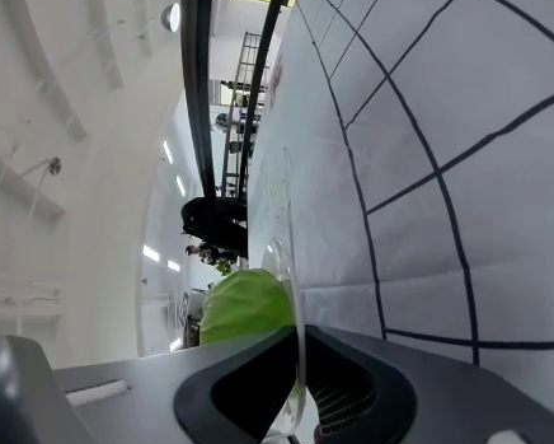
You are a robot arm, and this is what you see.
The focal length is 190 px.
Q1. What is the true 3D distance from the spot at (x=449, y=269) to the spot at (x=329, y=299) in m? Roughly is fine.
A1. 0.1 m

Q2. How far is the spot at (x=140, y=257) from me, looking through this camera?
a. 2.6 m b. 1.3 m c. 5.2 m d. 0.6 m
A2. a

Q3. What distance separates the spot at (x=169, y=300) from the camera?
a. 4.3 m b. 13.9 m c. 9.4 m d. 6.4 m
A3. a

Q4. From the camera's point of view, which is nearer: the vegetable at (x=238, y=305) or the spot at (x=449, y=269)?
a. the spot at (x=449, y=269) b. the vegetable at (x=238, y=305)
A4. a

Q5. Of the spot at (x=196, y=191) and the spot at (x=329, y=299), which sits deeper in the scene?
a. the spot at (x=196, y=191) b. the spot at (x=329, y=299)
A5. a

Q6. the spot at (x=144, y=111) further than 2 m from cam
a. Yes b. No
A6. a

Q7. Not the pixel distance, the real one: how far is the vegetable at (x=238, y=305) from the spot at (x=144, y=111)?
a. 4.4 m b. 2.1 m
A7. a

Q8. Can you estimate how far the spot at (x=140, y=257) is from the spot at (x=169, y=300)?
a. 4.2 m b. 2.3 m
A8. b

